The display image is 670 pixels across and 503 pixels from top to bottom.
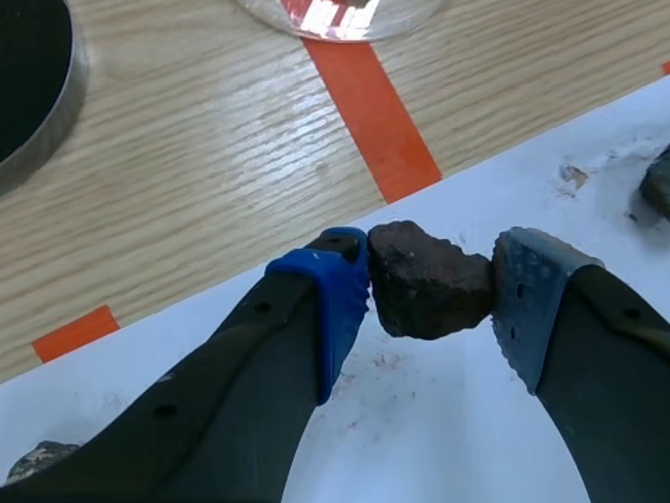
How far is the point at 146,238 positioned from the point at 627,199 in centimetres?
14.9

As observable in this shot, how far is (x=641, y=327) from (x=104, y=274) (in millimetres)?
129

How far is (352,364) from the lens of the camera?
0.151m

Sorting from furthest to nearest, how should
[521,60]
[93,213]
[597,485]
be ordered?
[521,60] > [93,213] > [597,485]

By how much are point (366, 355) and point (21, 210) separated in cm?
10.0

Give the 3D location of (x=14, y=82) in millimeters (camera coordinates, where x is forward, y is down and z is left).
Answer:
(156, -46, 87)

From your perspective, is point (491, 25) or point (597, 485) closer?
point (597, 485)

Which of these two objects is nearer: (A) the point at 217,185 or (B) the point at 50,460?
(B) the point at 50,460

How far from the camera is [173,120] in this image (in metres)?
0.162

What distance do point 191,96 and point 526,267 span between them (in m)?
0.108

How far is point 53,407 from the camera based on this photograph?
14.1 centimetres

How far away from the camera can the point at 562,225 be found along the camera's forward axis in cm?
16.8

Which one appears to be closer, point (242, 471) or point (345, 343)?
point (242, 471)

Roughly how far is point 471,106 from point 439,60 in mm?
19

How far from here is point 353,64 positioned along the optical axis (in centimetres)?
17.3

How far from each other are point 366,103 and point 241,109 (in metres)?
0.038

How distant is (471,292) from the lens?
0.128m

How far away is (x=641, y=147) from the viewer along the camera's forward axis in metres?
0.176

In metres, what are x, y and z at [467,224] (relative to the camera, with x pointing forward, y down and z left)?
(0.164, -0.008, -0.041)

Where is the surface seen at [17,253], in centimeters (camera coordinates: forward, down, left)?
(14.9, 0.1, 8.3)

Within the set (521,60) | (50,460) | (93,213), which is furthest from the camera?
(521,60)

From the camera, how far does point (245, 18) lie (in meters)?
0.173

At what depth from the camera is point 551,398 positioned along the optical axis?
0.388 feet
